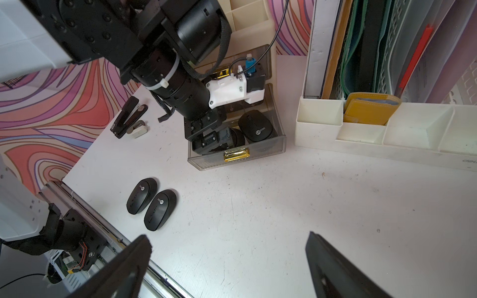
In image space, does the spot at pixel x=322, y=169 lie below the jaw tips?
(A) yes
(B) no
B
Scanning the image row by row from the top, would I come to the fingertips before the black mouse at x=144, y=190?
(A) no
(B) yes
A
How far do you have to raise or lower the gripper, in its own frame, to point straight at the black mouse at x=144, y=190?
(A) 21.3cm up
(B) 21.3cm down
B
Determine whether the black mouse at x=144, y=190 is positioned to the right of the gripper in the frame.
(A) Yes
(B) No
B
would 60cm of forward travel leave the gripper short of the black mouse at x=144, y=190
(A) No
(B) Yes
A
